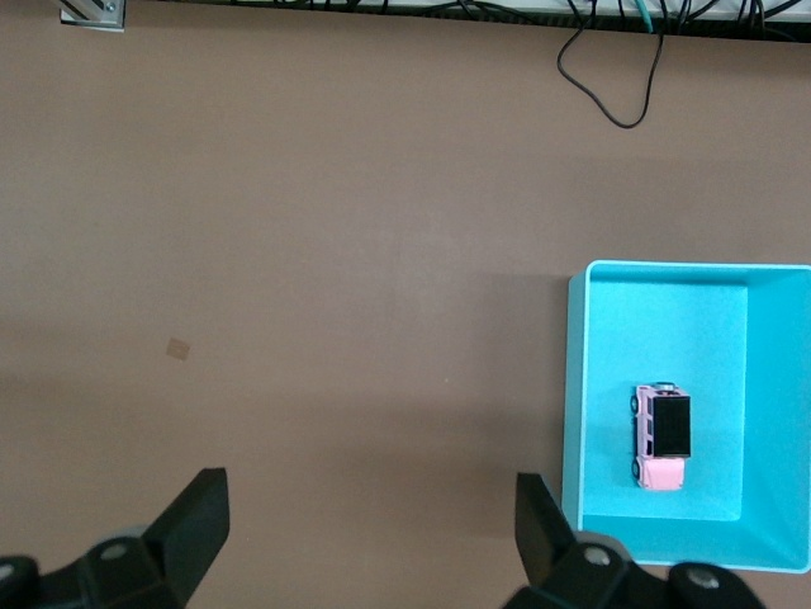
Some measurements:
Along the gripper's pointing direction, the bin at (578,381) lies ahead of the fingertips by 37.4 cm.
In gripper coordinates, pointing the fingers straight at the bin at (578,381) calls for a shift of 20.3 cm right and 6.7 cm down.
